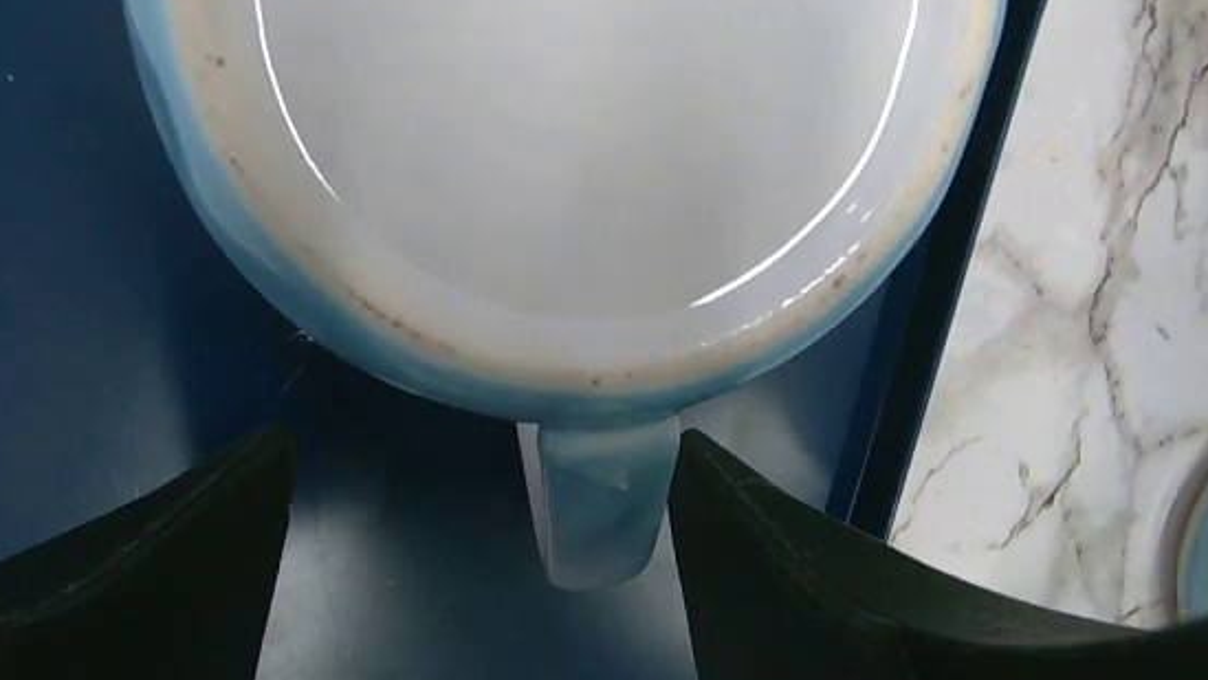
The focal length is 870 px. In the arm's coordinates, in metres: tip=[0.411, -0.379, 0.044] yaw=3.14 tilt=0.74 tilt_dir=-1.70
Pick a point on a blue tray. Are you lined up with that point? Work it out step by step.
Blue tray: pixel (31, 344)
Where the gripper would land if it went straight down: (470, 419)
Error right in the image: about -0.080 m
Error up in the image: about 0.017 m
Image right, in the arm's axes = (cos(yaw), sin(yaw)) = (cos(3.14), sin(3.14)) = (-1.000, 0.002)
Image up, in the arm's axes = (-sin(yaw), cos(yaw)) = (-0.002, -1.000)
Move = error right * image right + error up * image up = -0.080 * (-1.000, 0.002) + 0.017 * (-0.002, -1.000) = (0.080, -0.017) m
Target = tip + move = (0.411, -0.379) + (0.080, -0.017) = (0.491, -0.396) m
Distance to move = sqrt(0.080^2 + (-0.017)^2) = 0.082 m
Lined up (within 0.02 m)? 0.082 >= 0.02, so no
